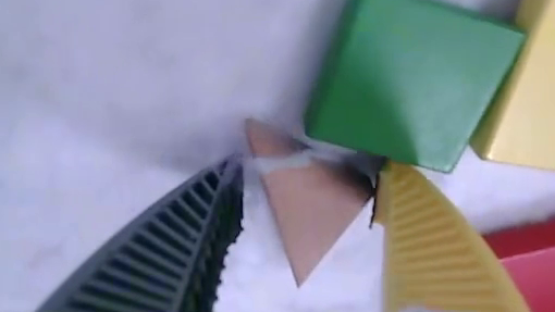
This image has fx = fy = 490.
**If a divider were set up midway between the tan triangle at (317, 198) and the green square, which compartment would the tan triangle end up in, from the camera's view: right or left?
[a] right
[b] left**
[b]

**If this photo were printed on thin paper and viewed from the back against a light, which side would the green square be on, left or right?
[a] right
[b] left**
[b]

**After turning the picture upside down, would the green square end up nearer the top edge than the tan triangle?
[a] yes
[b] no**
[b]

